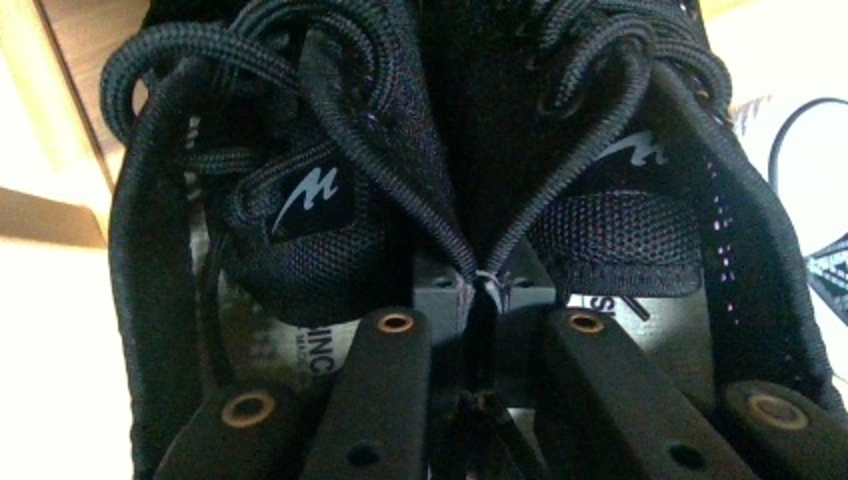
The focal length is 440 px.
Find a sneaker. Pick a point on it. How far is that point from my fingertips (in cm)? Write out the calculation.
Where the fingertips would meet: pixel (461, 269), depth ≈ 11.4 cm
Sneaker: pixel (605, 173), depth ≈ 9.1 cm
Ahead = object depth − fingertip depth = 9.1 − 11.4 = -2.3 cm
Right of the fingertips ≈ 2.9 cm
Down from the fingertips ≈ -2.2 cm
Total distance = √(ahead² + right² + down²) = √((-2.3)² + 2.9² + (-2.2)²) = 4.3 cm
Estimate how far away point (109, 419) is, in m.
0.180
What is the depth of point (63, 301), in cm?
18.5
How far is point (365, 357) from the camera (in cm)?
6.6
